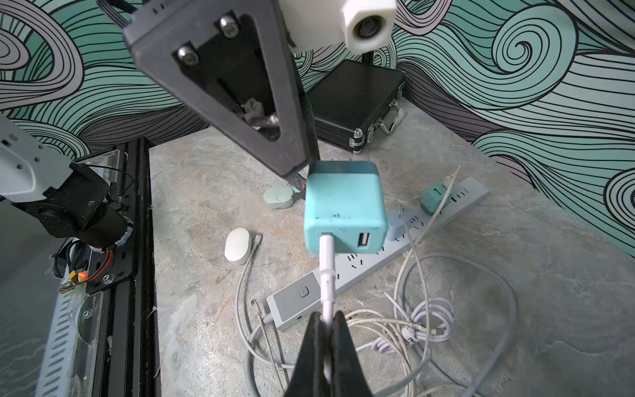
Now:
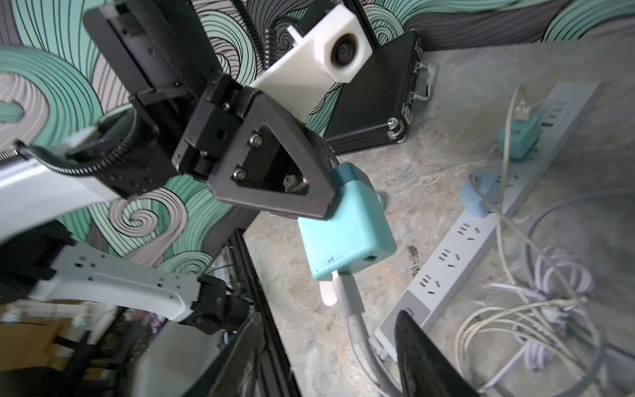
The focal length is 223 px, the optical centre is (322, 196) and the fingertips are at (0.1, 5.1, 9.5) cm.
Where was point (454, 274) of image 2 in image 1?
[352, 274]
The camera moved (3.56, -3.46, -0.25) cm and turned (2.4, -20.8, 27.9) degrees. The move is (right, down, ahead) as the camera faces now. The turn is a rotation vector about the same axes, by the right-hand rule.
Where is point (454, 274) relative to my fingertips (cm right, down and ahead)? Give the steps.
In image 1: (352, 274)
Lens distortion: small, but non-square pixels can throw off triangulation
Depth ≈ 29.0 cm
Right of the camera ≈ 17.0 cm
Down from the camera ≈ 9.4 cm
Offset = (right, down, depth) - fingertips = (17.0, 9.4, 29.0) - (0.1, 5.1, 9.5) = (16.9, 4.3, 19.5) cm
Between the fingers? no
